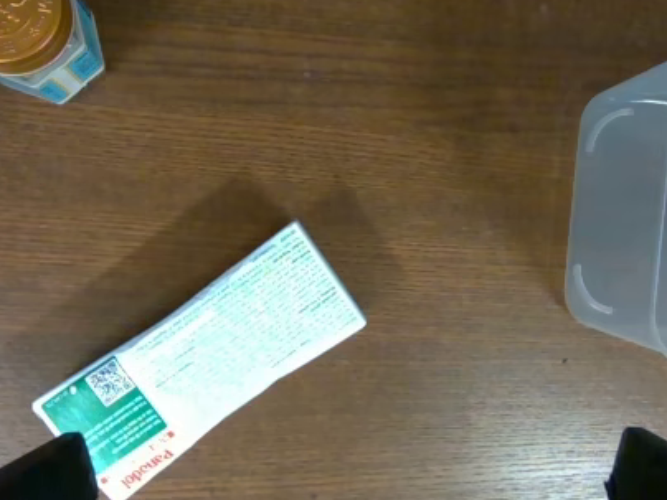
gripper approach distance the small bottle:
110 millimetres
the small bottle left or right of hand:
Left
the small bottle up/down offset (gripper frame):
70 millimetres up
